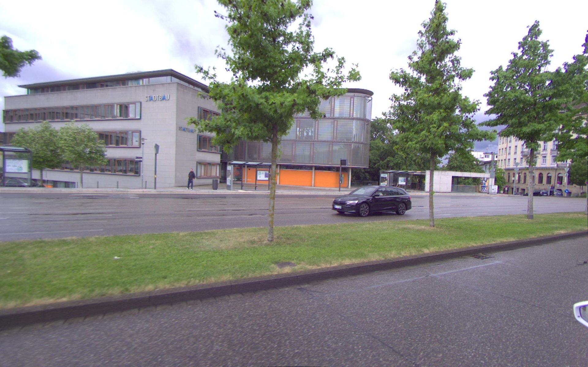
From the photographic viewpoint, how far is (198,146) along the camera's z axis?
41631 mm

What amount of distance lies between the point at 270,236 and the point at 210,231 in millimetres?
1947

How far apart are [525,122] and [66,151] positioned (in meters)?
32.3

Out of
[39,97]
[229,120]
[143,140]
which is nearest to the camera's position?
[229,120]

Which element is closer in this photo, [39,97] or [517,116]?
[517,116]

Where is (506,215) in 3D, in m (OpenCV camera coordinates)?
(9.35, 1.27, 13.44)

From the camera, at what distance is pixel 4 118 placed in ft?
148

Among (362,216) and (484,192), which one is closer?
(362,216)

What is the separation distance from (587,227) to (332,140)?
33.9 m

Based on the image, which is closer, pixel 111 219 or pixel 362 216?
pixel 111 219

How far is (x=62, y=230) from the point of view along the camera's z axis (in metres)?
8.26

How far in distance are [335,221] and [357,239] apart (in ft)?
11.4

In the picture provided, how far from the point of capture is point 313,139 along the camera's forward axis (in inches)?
1712

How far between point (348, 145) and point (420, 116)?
34598 millimetres

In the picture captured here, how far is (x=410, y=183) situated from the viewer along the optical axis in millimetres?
57104

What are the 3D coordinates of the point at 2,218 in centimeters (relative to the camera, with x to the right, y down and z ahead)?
(-968, 104, 993)

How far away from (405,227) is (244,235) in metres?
4.98

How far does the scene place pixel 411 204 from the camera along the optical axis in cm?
1613

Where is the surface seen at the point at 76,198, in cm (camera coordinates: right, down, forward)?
(-1287, 70, 1763)

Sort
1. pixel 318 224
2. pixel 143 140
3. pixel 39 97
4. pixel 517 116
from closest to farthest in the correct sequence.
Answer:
pixel 318 224 → pixel 517 116 → pixel 143 140 → pixel 39 97

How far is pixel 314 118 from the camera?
681cm

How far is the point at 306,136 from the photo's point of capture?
43.7m

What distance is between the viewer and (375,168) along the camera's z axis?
56.4 m
